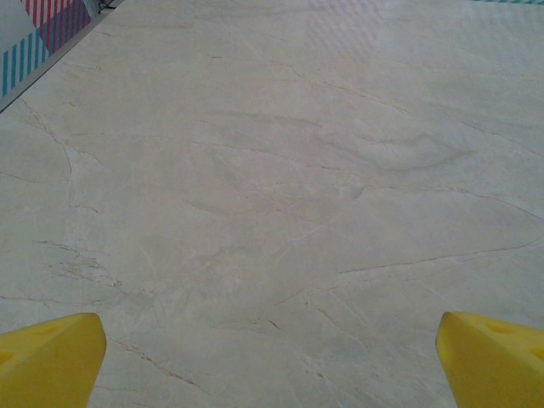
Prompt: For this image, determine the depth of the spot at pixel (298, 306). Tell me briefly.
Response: The depth is 15.3 centimeters.

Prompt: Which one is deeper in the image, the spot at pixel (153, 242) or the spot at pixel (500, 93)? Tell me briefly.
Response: The spot at pixel (500, 93) is further.

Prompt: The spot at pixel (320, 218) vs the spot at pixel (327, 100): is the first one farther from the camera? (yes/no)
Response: No

